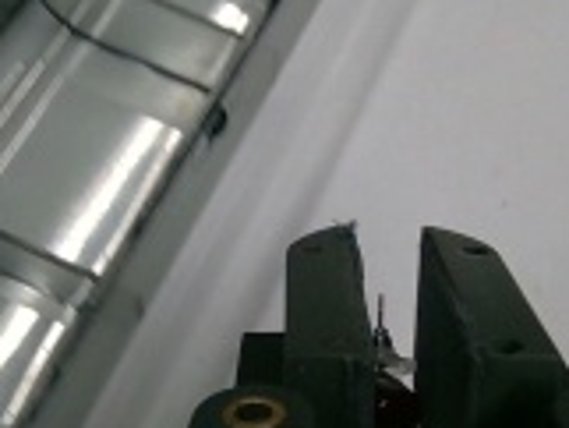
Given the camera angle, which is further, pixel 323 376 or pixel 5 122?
pixel 5 122

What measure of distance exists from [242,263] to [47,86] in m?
0.061

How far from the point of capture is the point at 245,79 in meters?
0.148

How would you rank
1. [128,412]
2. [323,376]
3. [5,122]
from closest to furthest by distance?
[323,376] → [128,412] → [5,122]

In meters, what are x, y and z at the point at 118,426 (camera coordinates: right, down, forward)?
(-0.033, 0.042, 0.151)

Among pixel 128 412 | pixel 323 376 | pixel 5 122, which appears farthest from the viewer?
pixel 5 122

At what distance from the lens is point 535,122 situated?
190mm

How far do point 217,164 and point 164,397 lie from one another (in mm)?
51

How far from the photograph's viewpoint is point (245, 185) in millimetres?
176

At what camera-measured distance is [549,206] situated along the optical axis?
18.0 centimetres

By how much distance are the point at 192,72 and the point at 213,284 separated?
52 millimetres

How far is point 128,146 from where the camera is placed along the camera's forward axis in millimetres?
176

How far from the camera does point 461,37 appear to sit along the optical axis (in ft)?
0.657

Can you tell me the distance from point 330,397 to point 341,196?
107 mm

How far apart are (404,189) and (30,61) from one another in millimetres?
92

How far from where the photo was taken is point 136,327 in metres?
0.158

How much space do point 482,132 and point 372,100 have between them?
2.8 cm

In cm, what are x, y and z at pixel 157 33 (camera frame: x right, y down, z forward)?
(-3.0, -4.3, 18.9)

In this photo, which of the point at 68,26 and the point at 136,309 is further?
the point at 68,26

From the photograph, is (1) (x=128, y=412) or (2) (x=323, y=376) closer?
(2) (x=323, y=376)

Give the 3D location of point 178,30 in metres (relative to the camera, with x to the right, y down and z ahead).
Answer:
(-0.025, -0.044, 0.189)

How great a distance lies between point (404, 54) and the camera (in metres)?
0.196

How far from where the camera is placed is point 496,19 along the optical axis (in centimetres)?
20.4
